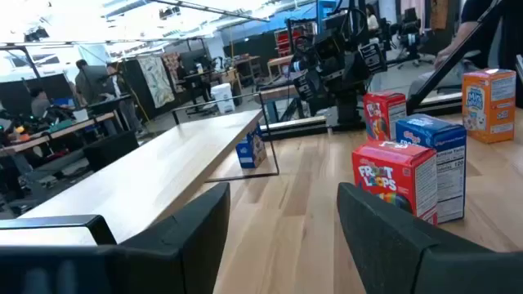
- Left or right: where is the blue cereal box seen at column 422, row 130 relative to the jaws?
= right
- How far does the blue cereal box seen at column 422, row 130 lie from the point of view of this shot, in cm? A rough figure will do. Digits only.
= 30
- Q: lateral offset of the red box seen at column 393, row 166 from the end effector's fingertips. Measure in cm. A rough figure will do. Digits only. Use signs: + is right.
= 12
